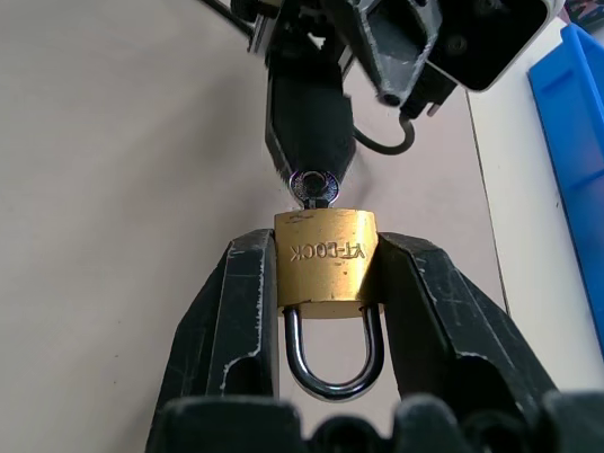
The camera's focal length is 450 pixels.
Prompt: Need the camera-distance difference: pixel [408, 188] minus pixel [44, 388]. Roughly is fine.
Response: 152mm

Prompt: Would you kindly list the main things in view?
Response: In view are a brass padlock, dark gripper jaws, another dark mechanical tool with a black cable, a pale surface and part of a blue plastic container.

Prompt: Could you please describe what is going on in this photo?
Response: A brass padlock marked YT-LOCK is held between two dark gripper jaws above a pale surface, with its shackle pointing towards the bottom of the photo. Another dark mechanical tool reaches in from the top and meets the other end of the padlock. Part of a blue plastic container is visible at the right edge.

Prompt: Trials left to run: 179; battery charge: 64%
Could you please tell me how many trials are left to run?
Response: There are 179 trials left to run.

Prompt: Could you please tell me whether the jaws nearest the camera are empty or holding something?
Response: They are holding a brass padlock.

